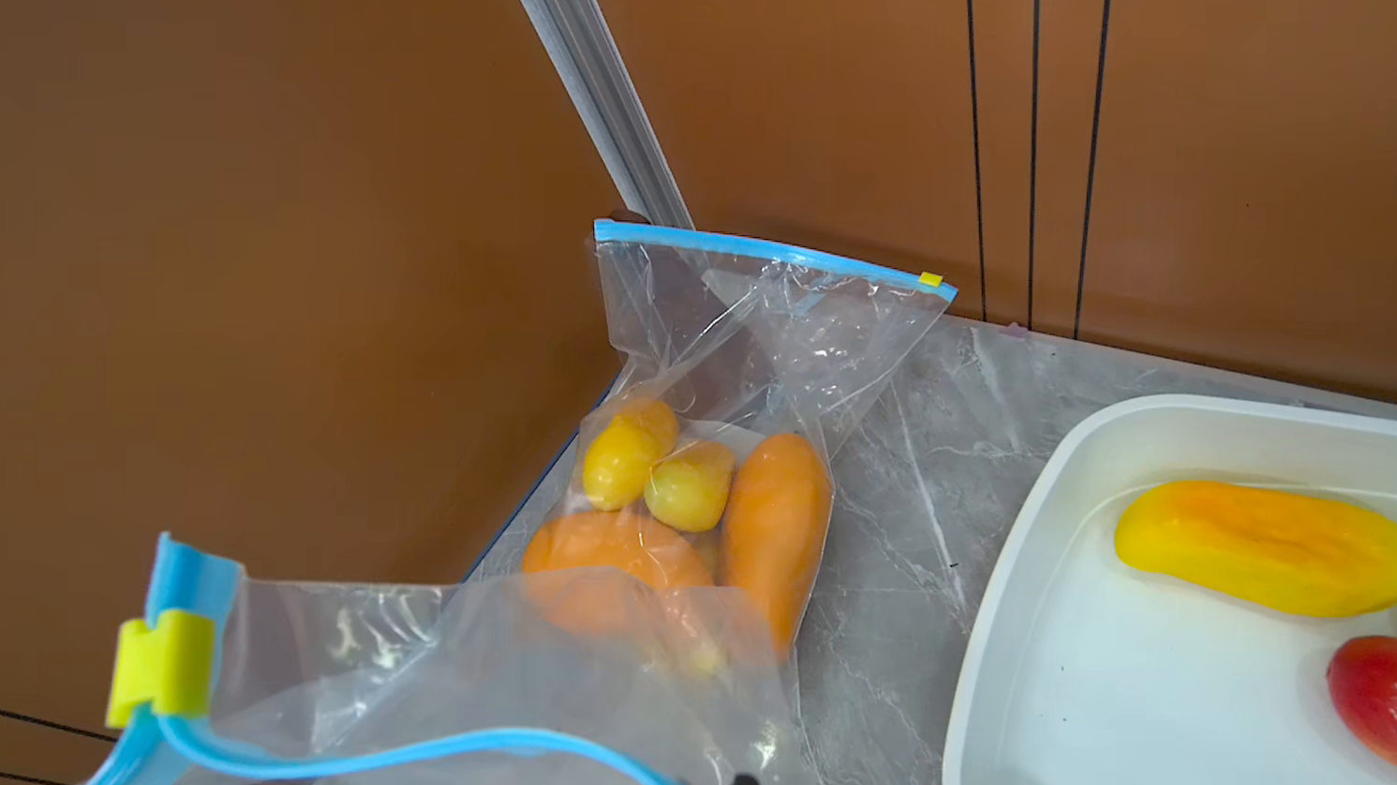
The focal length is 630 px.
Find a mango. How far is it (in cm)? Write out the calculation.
Pixel: (1303, 555)
Endpoints: (1259, 604), (1278, 491)
Size in pixels = √((1278 − 1259)² + (604 − 491)²) = 115 px
Actual size ≈ 5.8 cm
Distance = focal length × actual size / size in pixels = 630 × 5.8 / 115 = 31.8 cm
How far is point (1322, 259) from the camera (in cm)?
37.3
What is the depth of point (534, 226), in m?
0.604
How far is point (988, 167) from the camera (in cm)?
45.4
